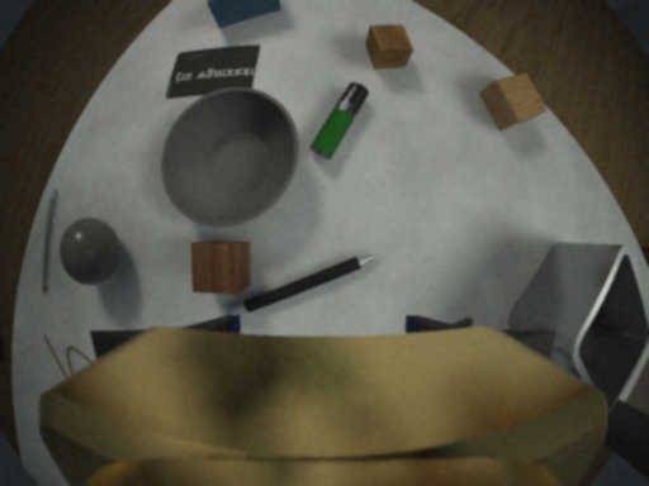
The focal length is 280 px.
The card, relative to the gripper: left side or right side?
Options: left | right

left

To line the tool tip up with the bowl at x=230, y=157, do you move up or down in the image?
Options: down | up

up

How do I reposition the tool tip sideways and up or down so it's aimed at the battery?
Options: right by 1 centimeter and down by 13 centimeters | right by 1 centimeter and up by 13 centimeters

right by 1 centimeter and up by 13 centimeters

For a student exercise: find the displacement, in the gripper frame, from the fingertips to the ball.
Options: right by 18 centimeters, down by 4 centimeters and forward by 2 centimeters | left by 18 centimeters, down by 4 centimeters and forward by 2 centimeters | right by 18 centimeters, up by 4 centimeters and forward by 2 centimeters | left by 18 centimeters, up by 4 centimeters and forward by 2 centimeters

left by 18 centimeters, up by 4 centimeters and forward by 2 centimeters

